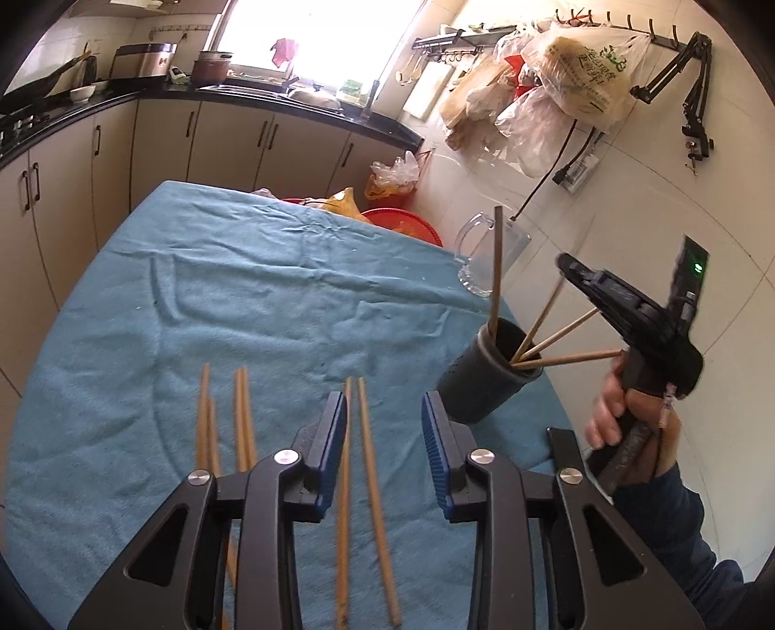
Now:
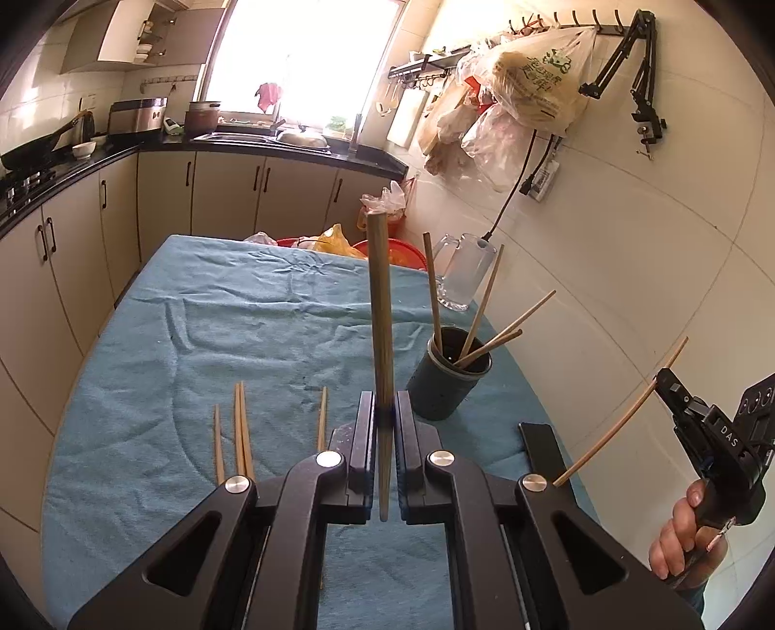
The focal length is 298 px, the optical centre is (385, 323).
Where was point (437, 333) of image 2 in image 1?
[492, 324]
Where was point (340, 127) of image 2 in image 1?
[354, 91]
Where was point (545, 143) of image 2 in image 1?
[584, 136]
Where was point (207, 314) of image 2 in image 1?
[201, 275]
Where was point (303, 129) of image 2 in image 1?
[317, 88]
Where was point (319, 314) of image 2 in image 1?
[337, 285]
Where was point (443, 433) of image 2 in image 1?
[477, 433]
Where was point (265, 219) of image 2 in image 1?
[266, 178]
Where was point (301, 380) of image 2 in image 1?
[319, 368]
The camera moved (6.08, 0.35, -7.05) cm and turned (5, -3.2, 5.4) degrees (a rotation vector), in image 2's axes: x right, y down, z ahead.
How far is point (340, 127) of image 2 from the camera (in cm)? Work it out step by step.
In image 1: (354, 91)
Lens distortion: too large to triangulate
Depth ~ 163.2 cm
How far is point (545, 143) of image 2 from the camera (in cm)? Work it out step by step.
In image 1: (584, 136)
Lens distortion: too large to triangulate
Depth ~ 58.6 cm
